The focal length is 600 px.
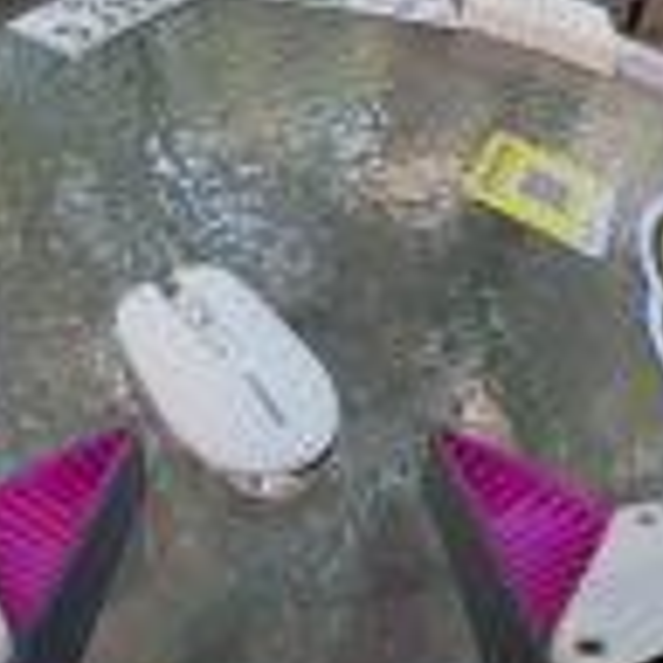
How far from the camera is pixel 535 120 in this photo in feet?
1.292

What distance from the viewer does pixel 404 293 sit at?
10.81 inches

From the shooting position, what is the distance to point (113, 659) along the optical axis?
0.527 ft

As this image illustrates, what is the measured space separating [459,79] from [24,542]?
41.5 cm

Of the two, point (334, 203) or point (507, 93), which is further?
point (507, 93)

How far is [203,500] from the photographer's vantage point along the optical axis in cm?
20.1

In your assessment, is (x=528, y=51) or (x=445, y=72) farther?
(x=528, y=51)

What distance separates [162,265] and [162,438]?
0.278ft

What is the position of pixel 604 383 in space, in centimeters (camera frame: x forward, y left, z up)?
(26.0, -12.6, -2.9)

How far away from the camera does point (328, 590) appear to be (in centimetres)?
19.0

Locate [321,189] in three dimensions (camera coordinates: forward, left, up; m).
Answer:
(0.309, 0.005, 0.073)

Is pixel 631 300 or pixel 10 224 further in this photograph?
pixel 631 300

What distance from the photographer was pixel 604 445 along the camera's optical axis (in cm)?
24.0

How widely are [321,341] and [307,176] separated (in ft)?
0.356

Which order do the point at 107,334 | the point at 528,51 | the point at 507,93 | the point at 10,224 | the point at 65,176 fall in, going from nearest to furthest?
the point at 107,334 < the point at 10,224 < the point at 65,176 < the point at 507,93 < the point at 528,51

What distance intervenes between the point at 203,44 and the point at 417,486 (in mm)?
332

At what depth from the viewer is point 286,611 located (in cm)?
18.3

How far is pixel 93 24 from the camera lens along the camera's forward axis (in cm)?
38.0

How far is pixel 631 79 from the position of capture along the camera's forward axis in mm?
477

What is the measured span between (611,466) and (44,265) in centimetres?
26.1

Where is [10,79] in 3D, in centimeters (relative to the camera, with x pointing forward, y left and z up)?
(32.7, 20.9, 15.6)

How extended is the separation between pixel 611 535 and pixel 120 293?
21.1 cm

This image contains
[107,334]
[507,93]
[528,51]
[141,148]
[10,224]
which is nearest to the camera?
[107,334]
